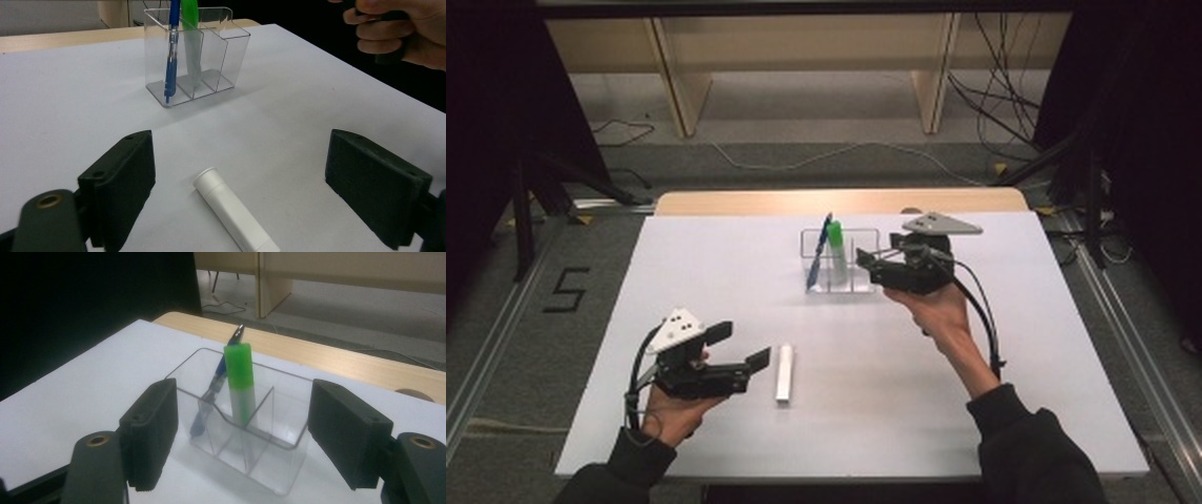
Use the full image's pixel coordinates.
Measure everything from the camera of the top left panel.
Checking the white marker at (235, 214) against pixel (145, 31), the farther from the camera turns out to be pixel (145, 31).
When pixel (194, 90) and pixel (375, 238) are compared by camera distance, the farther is pixel (194, 90).
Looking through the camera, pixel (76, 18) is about 1902 mm away.
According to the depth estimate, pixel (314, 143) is 305 mm from the camera.
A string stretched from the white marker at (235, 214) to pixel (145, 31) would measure 222 mm.
